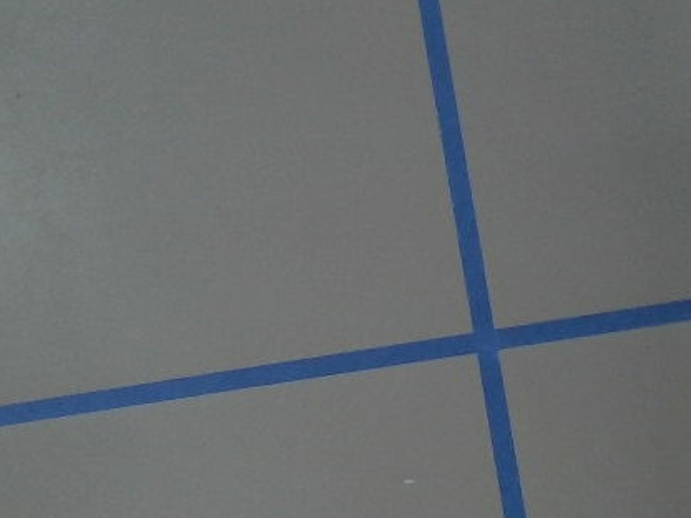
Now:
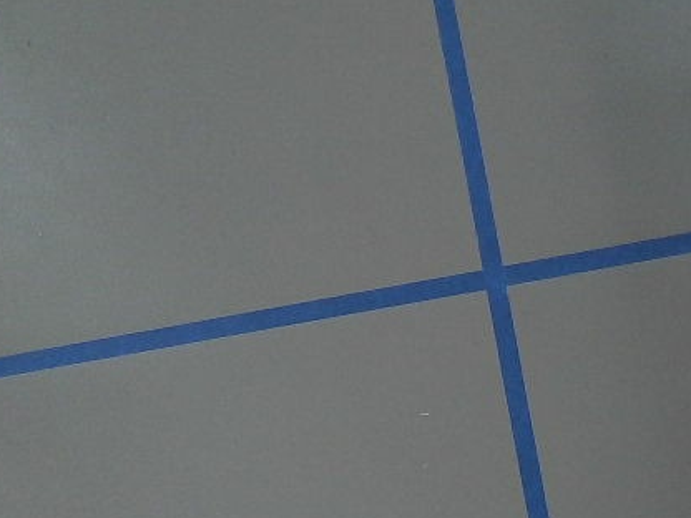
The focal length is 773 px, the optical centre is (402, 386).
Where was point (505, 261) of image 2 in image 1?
[497, 325]
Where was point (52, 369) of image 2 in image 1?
[28, 424]
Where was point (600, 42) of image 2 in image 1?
[603, 96]
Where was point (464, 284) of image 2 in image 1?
[453, 347]
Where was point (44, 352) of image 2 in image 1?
[21, 407]
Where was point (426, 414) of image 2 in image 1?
[410, 483]
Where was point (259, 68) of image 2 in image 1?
[249, 120]
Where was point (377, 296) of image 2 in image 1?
[363, 357]
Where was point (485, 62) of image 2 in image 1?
[482, 116]
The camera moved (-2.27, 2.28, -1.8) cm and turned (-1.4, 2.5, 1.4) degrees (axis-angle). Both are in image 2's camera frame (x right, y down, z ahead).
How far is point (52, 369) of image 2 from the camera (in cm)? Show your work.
Same point in image 1: (28, 424)
Lens distortion: small
Corrected for the turn = (28, 424) rotated by (1.4, -2.5, -1.4) degrees = (-13, 415)
Disparity in x = -13 - 52 = -65 px
Pixels from centre = -13 - 402 = -415 px
Depth = (focal length · move right - pixels from centre · move ahead) / disparity = (773 · (-2.27) - (-415) · (-1.8)) / (-65) = (-1754.71 - 747) / (-65) = -2501.71 / (-65) = 38.5 cm
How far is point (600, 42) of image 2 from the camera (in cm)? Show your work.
Same point in image 1: (603, 96)
Lens distortion: small
Corrected for the turn = (603, 96) rotated by (1.4, -2.5, -1.4) degrees = (562, 73)
Disparity in x = 562 - 600 = -38 px
Pixels from centre = 562 - 402 = 160 px
Depth = (focal length · move right - pixels from centre · move ahead) / disparity = (773 · (-2.27) - 160 · (-1.8)) / (-38) = (-1754.71 - (-288)) / (-38) = -1466.71 / (-38) = 38.6 cm
